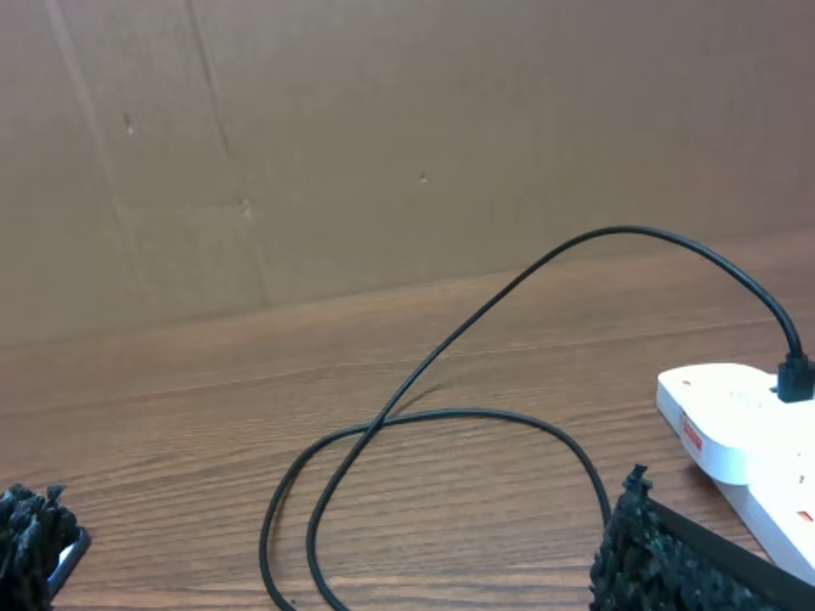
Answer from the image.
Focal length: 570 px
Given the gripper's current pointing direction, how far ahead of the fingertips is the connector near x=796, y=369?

The connector near x=796, y=369 is 15.8cm ahead.

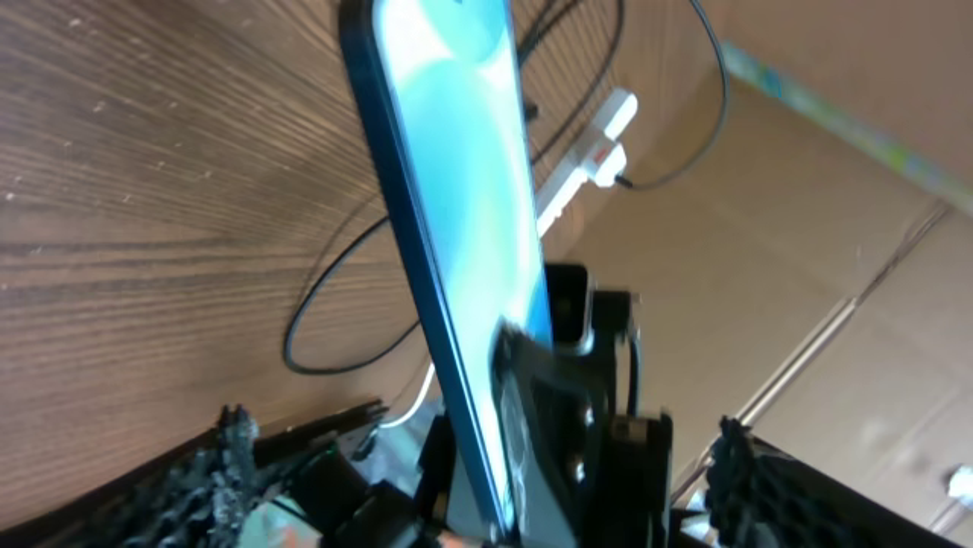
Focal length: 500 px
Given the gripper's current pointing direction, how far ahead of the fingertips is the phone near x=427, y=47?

The phone near x=427, y=47 is 3.2cm ahead.

